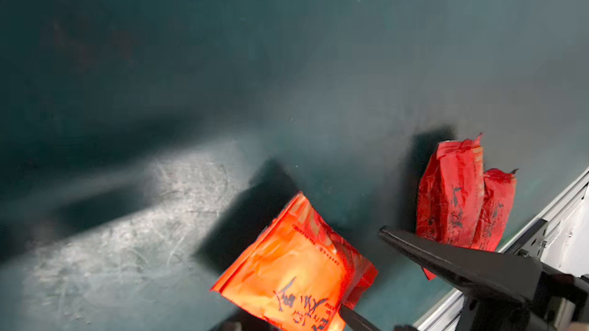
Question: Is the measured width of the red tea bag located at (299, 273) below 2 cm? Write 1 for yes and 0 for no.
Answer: 0

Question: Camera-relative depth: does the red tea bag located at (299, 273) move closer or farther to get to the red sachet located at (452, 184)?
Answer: farther

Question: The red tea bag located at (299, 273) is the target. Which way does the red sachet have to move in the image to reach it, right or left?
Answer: left

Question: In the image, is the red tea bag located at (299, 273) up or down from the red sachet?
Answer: down

